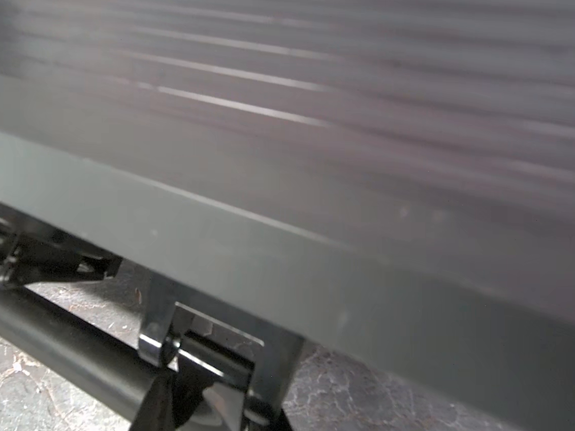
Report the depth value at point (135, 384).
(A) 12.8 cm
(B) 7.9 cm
B
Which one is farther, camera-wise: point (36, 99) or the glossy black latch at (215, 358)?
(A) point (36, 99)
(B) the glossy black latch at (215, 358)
B
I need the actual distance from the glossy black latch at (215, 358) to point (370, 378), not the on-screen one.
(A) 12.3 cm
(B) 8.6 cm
B
